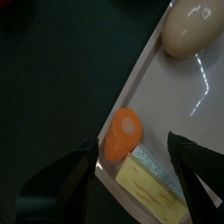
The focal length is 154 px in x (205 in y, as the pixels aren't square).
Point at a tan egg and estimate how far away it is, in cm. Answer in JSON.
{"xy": [196, 24], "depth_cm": 14.2}
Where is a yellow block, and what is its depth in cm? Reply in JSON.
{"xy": [153, 192], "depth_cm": 16.6}
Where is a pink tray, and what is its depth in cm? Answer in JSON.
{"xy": [210, 107], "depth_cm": 18.9}
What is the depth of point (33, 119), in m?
0.223
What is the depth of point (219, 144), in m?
0.192
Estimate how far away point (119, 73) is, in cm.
20.0
